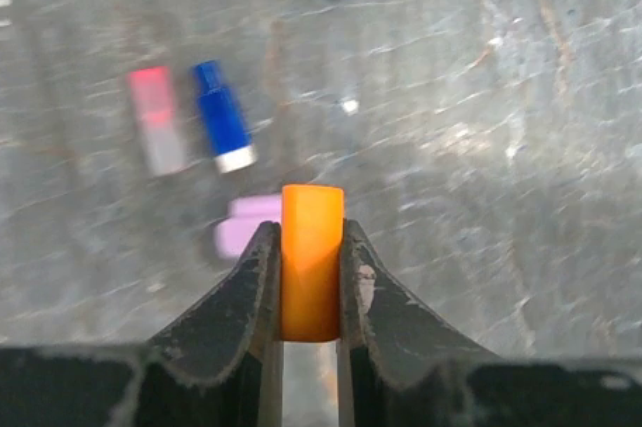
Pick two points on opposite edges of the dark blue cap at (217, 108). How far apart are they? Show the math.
Physical span: about 4.0 cm
Opposite edges: (203, 64), (238, 169)
Apparent span = sqrt((238 - 203)^2 + (169 - 64)^2) = 111 px
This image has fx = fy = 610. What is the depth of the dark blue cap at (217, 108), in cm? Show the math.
Depth = focal length * physical span / apparent span = 610 * 4.0 / 111 = 22.0 cm
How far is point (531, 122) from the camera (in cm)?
23.1
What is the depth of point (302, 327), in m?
0.118
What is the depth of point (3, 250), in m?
0.240
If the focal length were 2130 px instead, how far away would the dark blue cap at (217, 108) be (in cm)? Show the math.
Depth = focal length * physical span / apparent span = 2130 * 4.0 / 111 = 76.8 cm
